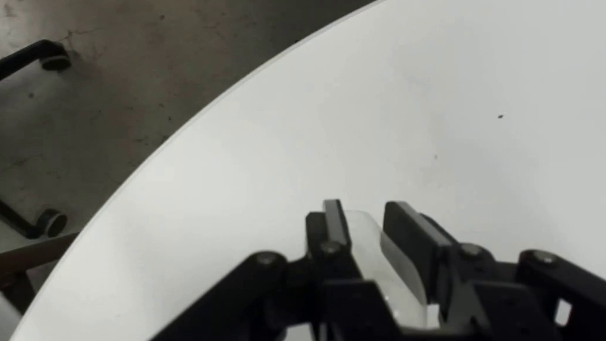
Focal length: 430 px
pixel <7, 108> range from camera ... 109 centimeters
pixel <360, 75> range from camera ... 24 centimeters
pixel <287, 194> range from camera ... 24 centimeters
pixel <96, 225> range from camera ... 24 centimeters
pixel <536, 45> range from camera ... 24 centimeters
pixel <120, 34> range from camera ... 109 centimeters
